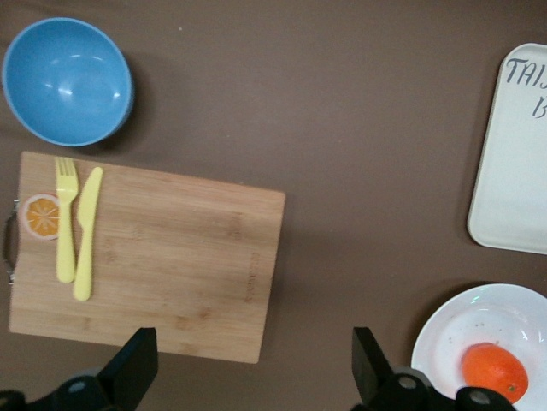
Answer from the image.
Going straight from the plate located at [487, 325] to the orange located at [495, 371] covers 6.5 cm.
The estimated depth of the orange located at [495, 371] from the camera is 42.6 cm.
The estimated depth of the plate located at [487, 325] from the camera is 47.2 cm.
